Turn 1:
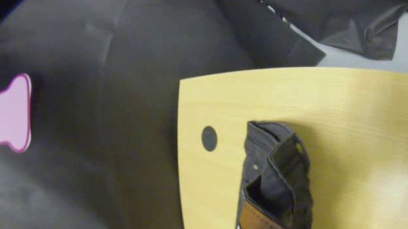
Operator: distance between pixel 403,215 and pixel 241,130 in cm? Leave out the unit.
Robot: 29.4
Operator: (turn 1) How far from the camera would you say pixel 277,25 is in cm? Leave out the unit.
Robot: 74.6
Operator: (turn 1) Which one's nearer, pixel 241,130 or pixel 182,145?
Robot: pixel 241,130
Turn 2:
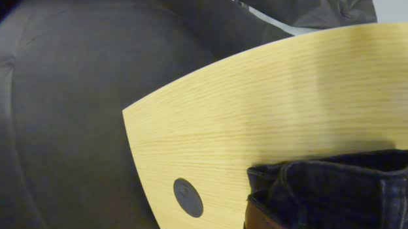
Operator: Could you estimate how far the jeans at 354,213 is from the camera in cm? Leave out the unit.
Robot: 6.6
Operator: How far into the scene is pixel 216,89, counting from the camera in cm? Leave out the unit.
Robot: 17.7
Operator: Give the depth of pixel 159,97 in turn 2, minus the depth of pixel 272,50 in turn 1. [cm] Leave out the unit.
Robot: -50.8
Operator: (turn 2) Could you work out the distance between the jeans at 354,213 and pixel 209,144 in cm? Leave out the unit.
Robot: 14.0
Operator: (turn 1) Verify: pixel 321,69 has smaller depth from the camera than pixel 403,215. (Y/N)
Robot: N
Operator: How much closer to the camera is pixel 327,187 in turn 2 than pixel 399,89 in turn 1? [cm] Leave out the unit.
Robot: 7.7
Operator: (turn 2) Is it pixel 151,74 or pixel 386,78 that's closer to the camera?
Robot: pixel 386,78
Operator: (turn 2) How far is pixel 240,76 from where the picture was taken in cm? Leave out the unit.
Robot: 15.8
